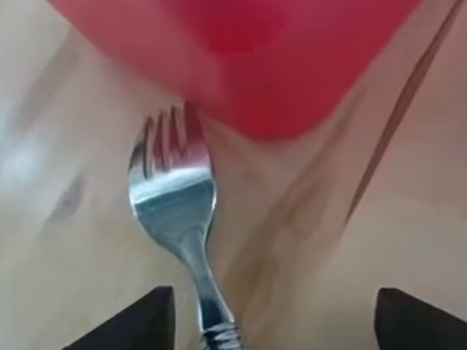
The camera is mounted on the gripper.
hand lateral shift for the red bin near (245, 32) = Left: 0.008 m.
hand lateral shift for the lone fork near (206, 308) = Left: 0.017 m.
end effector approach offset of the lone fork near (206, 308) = 0.011 m.
